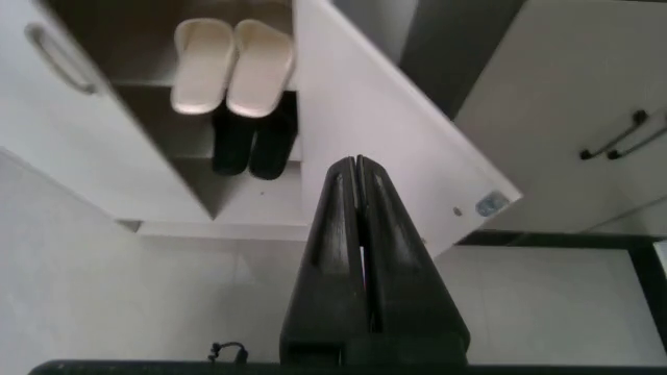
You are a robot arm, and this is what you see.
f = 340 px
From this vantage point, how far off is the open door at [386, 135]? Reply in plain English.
In camera coordinates, the open door at [386, 135] has a depth of 36.6cm.
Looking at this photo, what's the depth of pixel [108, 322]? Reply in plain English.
The camera sees pixel [108, 322] at a depth of 100.4cm.
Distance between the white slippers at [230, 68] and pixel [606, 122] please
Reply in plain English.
The segment joining the white slippers at [230, 68] and pixel [606, 122] has a length of 61.7cm.
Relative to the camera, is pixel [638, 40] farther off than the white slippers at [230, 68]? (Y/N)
N
